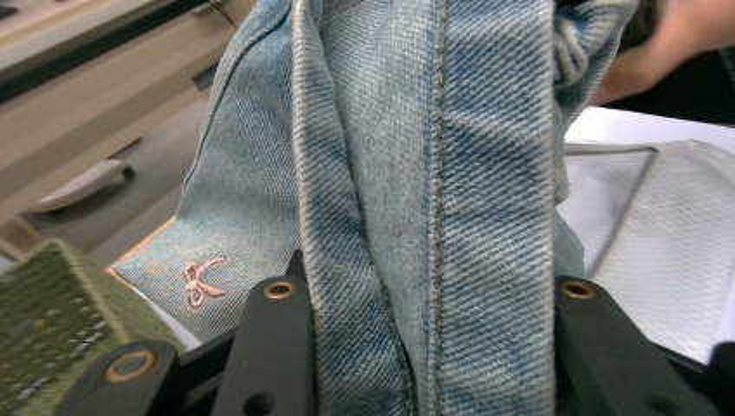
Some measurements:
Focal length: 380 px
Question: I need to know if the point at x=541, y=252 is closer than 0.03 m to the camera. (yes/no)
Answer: No

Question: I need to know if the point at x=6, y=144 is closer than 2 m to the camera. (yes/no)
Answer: Yes

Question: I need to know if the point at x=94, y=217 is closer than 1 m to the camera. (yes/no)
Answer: No

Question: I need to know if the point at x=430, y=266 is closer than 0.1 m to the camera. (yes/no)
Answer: Yes

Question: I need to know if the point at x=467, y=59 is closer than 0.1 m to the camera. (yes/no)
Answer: Yes

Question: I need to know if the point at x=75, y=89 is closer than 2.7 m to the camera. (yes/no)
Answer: Yes

